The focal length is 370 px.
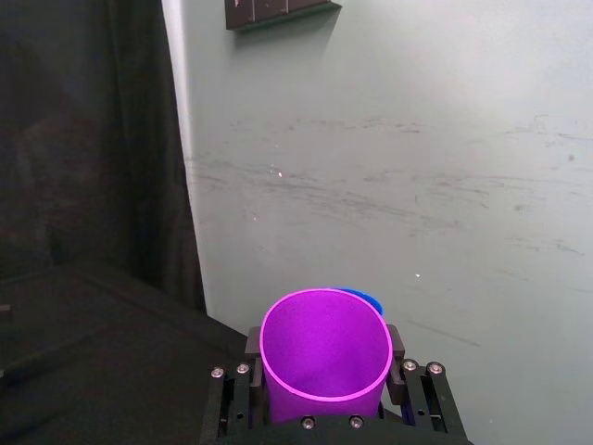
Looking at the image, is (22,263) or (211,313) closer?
(22,263)

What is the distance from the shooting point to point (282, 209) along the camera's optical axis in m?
0.811

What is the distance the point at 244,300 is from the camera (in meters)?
0.985

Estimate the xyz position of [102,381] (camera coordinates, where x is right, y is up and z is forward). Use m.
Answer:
(-0.229, -0.187, 0.427)

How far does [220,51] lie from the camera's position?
83.5 centimetres

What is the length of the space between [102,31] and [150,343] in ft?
2.160

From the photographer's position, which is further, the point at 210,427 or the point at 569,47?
the point at 569,47

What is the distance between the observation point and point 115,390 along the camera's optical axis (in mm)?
412

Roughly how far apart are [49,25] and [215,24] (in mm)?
326

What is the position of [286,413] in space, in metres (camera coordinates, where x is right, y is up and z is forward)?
(-0.003, -0.069, 0.131)

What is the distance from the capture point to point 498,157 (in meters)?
0.503

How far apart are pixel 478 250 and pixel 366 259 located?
0.202 meters

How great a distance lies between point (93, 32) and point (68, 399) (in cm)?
70.3

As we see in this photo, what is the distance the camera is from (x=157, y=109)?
2.918 feet

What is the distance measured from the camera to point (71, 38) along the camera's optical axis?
0.722m

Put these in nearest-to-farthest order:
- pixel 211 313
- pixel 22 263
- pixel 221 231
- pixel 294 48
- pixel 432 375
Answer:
1. pixel 432 375
2. pixel 294 48
3. pixel 22 263
4. pixel 221 231
5. pixel 211 313

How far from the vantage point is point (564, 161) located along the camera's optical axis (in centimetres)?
45.5

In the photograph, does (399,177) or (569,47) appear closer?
(569,47)

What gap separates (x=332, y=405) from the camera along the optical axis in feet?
0.395

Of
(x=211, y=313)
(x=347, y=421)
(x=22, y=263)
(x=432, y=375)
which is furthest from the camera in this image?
(x=211, y=313)

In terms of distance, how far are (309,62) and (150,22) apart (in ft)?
1.386

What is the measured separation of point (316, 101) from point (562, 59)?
0.381 m

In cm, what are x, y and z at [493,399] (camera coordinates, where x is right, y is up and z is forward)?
(31.9, -28.4, 58.4)
